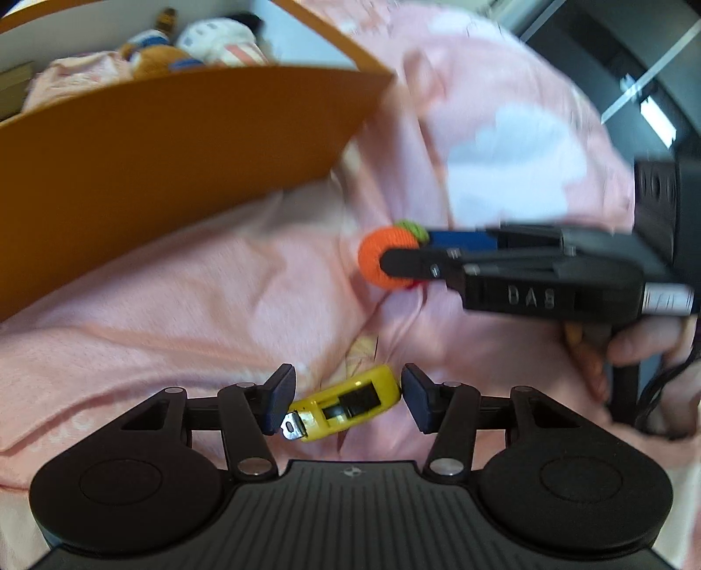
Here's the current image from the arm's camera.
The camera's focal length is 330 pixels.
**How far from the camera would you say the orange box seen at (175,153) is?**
Around 5.4 inches.

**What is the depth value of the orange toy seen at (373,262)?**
Around 8.2 inches.

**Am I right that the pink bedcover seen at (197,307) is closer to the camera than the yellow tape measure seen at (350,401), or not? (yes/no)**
No.

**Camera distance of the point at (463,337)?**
Around 8.5 inches.

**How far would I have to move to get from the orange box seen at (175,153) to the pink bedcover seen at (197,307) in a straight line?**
Around 3.3 inches.

